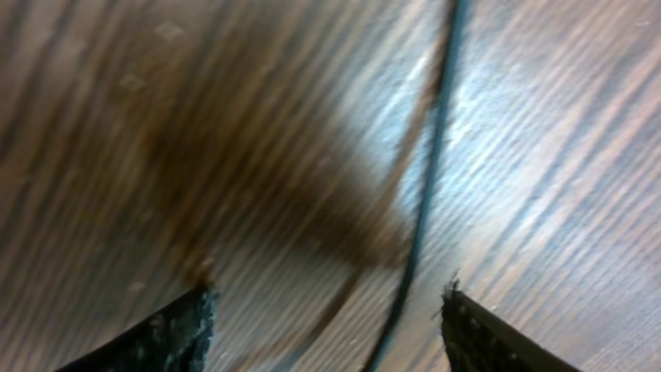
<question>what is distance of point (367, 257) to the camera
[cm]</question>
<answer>The distance between the lens and point (367, 257) is 10.2 cm.</answer>
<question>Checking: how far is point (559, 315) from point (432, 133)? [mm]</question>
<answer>The distance from point (559, 315) to point (432, 133) is 110 mm.</answer>
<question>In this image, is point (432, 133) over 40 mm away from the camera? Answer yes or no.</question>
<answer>Yes.</answer>
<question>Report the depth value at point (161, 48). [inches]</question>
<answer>The range from the camera to point (161, 48) is 2.6 in.</answer>
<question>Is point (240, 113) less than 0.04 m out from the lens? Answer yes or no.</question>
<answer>No.</answer>
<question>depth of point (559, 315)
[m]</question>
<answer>The camera is separated from point (559, 315) by 0.139 m.</answer>
